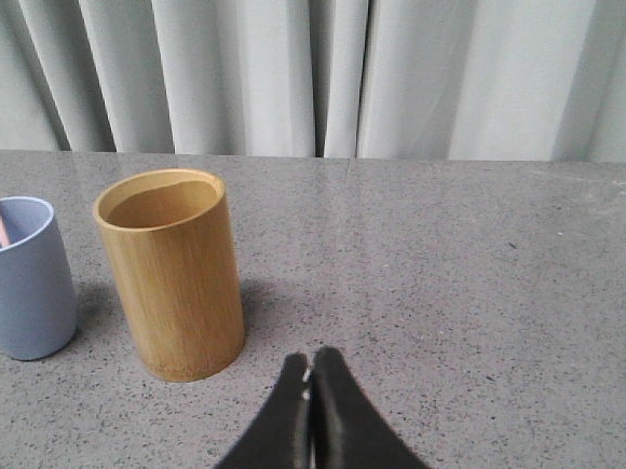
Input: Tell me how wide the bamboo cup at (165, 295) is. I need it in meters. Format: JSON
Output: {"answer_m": 0.076}
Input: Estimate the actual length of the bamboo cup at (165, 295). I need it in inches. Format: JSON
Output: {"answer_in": 5.8}
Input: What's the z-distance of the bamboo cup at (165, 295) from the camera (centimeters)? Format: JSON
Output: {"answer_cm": 32.9}
